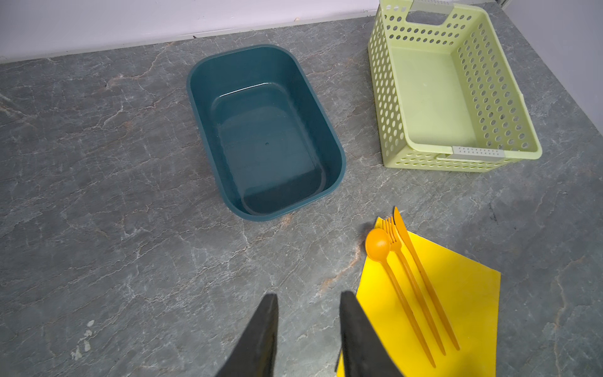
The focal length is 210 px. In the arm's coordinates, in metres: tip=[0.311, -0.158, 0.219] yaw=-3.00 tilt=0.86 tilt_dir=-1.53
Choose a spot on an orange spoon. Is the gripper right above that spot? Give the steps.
Orange spoon: pixel (377, 238)
Going straight down, the gripper lands at: (285, 289)
Offset right in the image ≈ 0.128 m
Offset up in the image ≈ 0.059 m
Image right, in the arm's axes = (cos(yaw), sin(yaw)) = (cos(-3.00), sin(-3.00)) = (-0.990, -0.141)
Image up, in the arm's axes = (-sin(yaw), cos(yaw)) = (0.141, -0.990)
Move = offset right × image right + offset up × image up = 0.128 × (-0.990, -0.141) + 0.059 × (0.141, -0.990) = (-0.118, -0.076) m
Goal = tip + move = (0.311, -0.158) + (-0.118, -0.076) = (0.193, -0.234) m
Length of the move = √((-0.118)² + (-0.076)²) = 0.140 m
Lined up (within 0.02 m)? 0.140 ≥ 0.02, so no
